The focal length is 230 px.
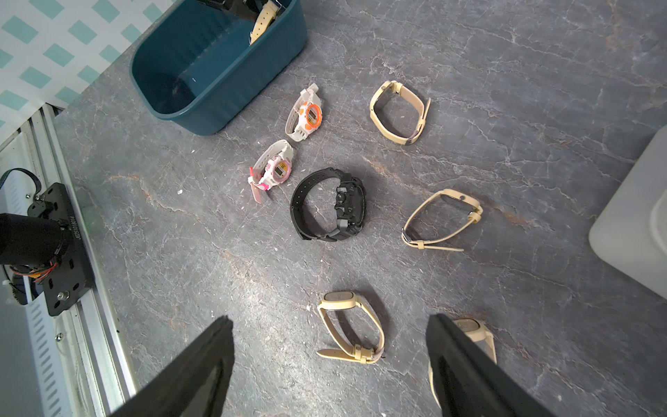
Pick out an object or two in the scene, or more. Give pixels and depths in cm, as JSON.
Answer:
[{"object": "beige watch", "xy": [351, 332], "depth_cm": 23.6}]

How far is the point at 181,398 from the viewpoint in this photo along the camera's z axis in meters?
0.064

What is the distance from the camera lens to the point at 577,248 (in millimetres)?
209

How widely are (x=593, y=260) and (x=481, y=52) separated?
0.757 feet

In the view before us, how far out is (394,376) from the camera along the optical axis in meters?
0.218

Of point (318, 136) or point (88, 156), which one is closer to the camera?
point (318, 136)

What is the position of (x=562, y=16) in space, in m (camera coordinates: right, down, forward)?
(0.268, -0.197, 0.265)

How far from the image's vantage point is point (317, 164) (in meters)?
0.292

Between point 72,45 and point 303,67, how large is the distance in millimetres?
483

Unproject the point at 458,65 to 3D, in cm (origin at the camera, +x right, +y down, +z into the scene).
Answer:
(15.6, -15.3, 28.1)

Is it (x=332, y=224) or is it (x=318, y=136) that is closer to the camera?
(x=332, y=224)

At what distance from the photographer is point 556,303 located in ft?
0.667

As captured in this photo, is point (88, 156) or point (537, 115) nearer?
point (537, 115)

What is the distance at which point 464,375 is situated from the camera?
71 millimetres

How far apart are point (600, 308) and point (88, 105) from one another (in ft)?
2.526

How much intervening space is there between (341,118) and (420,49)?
0.426ft

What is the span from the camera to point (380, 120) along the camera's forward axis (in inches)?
11.31

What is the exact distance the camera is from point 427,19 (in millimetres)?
307
